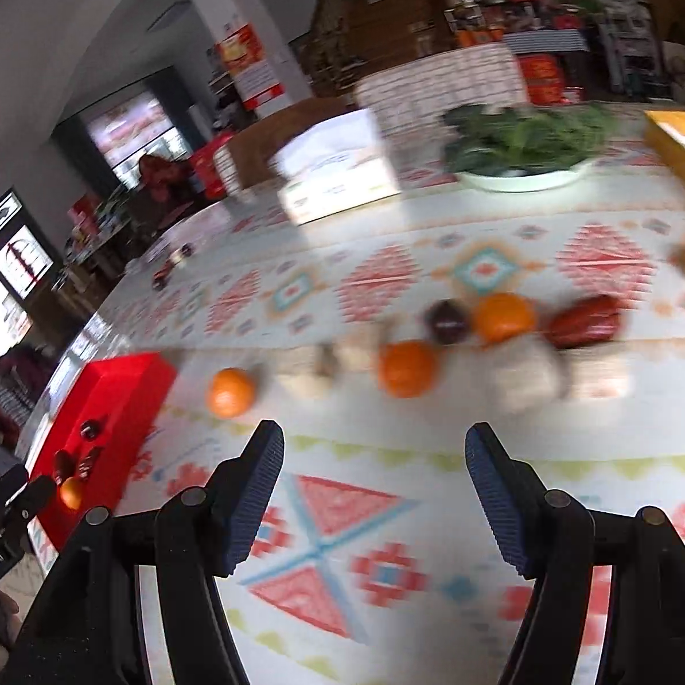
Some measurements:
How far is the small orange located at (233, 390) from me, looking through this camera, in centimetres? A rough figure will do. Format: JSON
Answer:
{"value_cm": 23}
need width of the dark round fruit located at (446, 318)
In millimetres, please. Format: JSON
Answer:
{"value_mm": 25}
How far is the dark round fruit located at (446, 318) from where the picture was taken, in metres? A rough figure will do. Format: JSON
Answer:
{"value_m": 0.21}
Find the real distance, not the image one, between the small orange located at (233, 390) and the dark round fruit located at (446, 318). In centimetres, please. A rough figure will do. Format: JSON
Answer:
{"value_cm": 15}
